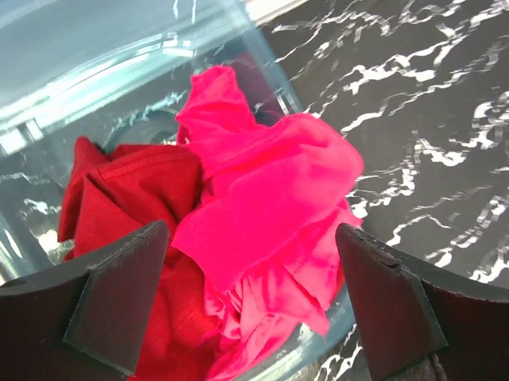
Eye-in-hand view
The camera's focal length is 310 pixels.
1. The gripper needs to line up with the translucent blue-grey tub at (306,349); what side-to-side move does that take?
right 2.3 inches
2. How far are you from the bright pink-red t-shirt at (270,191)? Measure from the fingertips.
2.5 inches
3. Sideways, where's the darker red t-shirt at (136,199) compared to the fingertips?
left 3.3 inches
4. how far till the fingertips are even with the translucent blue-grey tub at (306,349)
0.3 inches
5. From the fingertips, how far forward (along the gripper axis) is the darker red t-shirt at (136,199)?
2.3 inches
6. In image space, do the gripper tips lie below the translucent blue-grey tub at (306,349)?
no
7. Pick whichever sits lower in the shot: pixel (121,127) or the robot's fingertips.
the robot's fingertips
